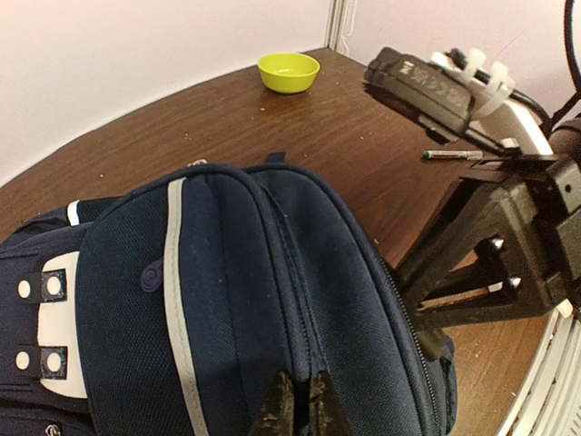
| estimated depth of the pen seen at [454, 154] | 456 mm |
| the point at [463, 273] range from camera | 150 mm |
| the point at [325, 14] or the point at [271, 147] in front | the point at [271, 147] |
